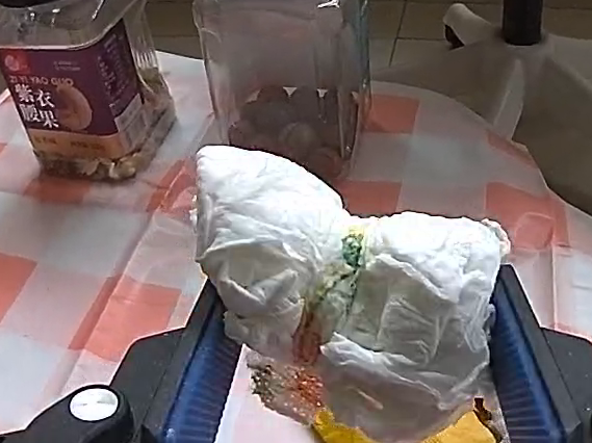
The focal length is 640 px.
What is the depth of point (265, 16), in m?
0.360
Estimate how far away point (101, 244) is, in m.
0.385
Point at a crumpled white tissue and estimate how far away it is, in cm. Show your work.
Pixel: (355, 290)
Opposite edges: (196, 258), (490, 347)
Apparent span = sqrt((490 - 196)^2 + (347 - 258)^2) = 307 px
Physical span ≈ 5.1 cm
Depth = focal length * physical span / apparent span = 640 * 5.1 / 307 = 10.6 cm
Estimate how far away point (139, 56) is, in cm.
43.2
